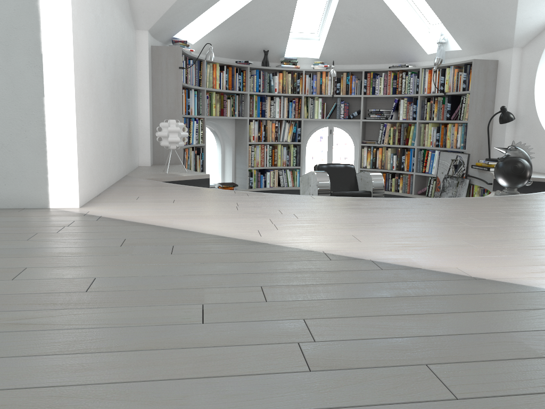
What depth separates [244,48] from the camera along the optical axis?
23.4ft

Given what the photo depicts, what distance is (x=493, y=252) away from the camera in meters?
1.96

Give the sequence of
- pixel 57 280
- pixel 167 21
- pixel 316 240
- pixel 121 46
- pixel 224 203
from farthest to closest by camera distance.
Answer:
1. pixel 167 21
2. pixel 121 46
3. pixel 224 203
4. pixel 316 240
5. pixel 57 280

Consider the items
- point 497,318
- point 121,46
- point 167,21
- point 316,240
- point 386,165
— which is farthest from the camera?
point 386,165

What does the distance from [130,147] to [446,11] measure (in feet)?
13.8

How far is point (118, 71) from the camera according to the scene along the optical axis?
13.2 feet

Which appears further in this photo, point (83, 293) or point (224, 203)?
point (224, 203)

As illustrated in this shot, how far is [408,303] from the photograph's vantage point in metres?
1.37

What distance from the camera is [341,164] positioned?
596cm

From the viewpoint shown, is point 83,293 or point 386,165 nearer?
point 83,293

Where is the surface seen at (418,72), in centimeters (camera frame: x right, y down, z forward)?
(214, -173, 691)

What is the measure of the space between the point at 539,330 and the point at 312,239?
104 centimetres

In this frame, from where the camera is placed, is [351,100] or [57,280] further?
[351,100]

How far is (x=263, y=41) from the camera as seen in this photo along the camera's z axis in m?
7.13

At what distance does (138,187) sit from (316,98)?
4.53 metres

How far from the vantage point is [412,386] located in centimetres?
94

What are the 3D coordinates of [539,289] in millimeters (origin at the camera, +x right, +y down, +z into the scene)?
(858, 319, 1514)

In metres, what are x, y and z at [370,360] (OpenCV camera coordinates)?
(0.22, 0.37, 1.04)

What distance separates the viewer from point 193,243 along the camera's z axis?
6.60 ft

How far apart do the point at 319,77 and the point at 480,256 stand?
5.97 m

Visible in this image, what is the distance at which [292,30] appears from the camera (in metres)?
20.1

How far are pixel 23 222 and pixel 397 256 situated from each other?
180 cm

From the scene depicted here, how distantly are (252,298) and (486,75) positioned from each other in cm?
572
